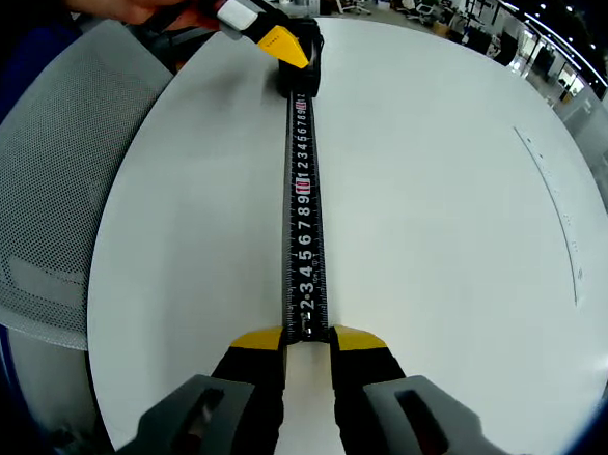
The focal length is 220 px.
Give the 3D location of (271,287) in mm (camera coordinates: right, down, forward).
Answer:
(-21, 40, 140)

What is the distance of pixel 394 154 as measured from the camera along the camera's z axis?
0.18 metres

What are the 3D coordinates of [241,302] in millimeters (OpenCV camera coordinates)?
(-42, 50, 137)

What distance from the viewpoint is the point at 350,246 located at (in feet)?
0.49

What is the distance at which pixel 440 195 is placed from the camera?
163 millimetres

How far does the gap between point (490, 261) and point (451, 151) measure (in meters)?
0.12

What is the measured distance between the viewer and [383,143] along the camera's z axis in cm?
18.5

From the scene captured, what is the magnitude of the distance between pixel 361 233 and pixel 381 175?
5.6 centimetres

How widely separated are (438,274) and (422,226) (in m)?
0.04

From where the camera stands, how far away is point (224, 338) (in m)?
0.13

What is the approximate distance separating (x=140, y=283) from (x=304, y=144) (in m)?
0.18

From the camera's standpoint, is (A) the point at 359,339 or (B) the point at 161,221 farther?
(B) the point at 161,221

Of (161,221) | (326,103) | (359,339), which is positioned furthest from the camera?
(326,103)

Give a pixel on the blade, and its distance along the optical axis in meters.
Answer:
(306, 207), 0.143 meters

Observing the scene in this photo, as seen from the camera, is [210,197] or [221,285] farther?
[210,197]

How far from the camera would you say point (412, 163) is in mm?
176

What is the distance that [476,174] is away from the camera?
6.78 inches

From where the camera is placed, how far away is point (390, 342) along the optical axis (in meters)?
0.12
